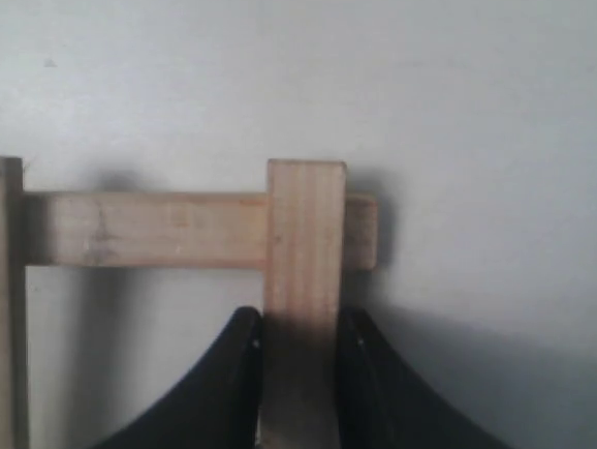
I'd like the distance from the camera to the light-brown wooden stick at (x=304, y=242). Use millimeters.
Estimated at 103 millimeters.
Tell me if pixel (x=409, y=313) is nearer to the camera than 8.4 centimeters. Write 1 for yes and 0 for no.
0
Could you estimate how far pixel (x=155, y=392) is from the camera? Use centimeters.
Around 14.0 centimeters.
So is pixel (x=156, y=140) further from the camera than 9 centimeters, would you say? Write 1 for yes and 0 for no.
1
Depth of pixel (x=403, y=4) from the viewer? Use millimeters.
It's roughly 121 millimeters from the lens.
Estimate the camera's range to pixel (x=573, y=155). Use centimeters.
Somewhere near 11.7 centimeters.
